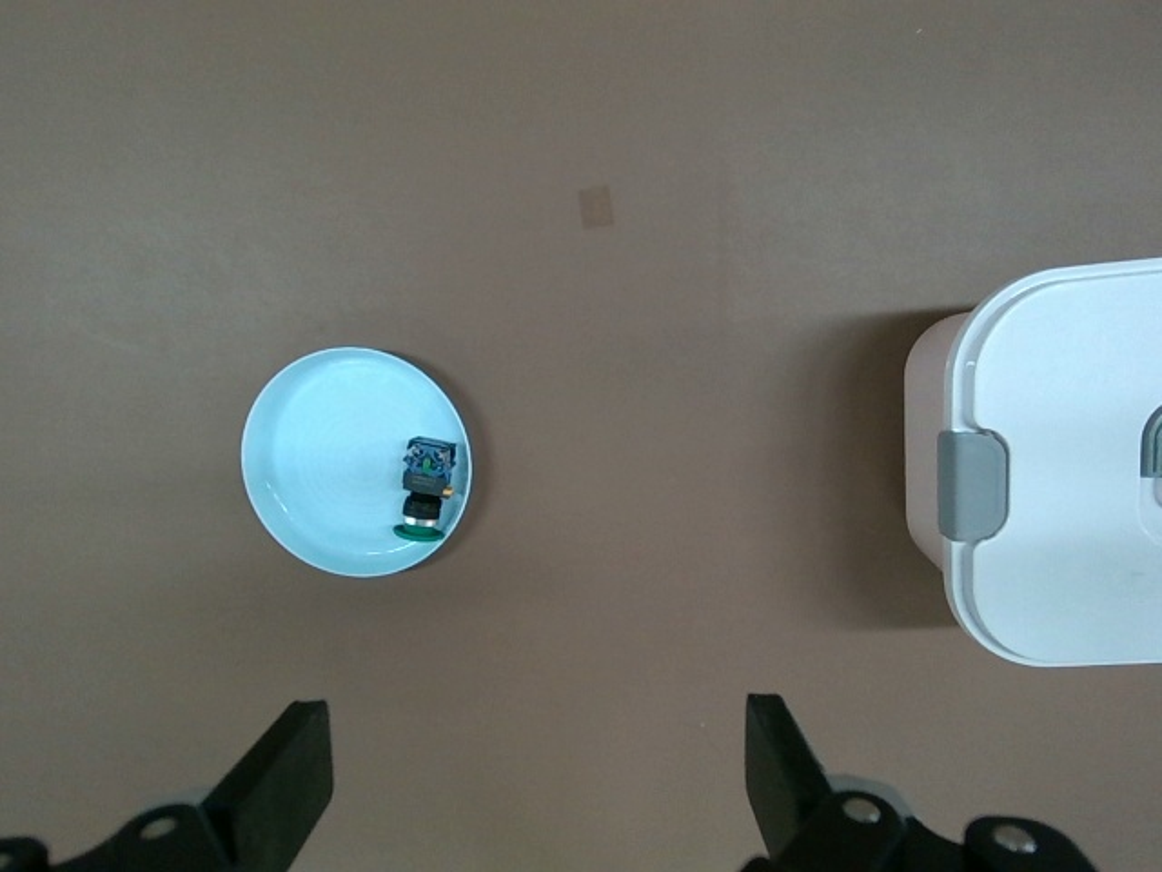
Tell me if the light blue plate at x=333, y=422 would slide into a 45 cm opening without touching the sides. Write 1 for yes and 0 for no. 1
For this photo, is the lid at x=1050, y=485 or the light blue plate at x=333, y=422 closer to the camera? The lid is the nearer one.
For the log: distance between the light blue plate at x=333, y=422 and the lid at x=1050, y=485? Looks like 49.9 cm.
